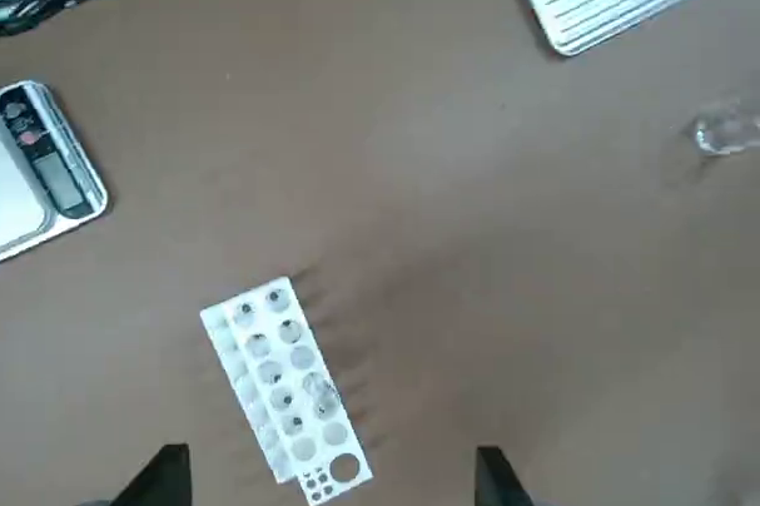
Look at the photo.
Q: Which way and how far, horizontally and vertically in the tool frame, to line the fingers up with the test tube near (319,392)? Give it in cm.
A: 3.8 cm left / 8.4 cm down
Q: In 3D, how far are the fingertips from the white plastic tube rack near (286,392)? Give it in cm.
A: 32.3 cm
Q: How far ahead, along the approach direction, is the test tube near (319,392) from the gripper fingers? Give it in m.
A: 0.312 m
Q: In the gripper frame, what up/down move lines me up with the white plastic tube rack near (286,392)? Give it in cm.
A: 8.2 cm down
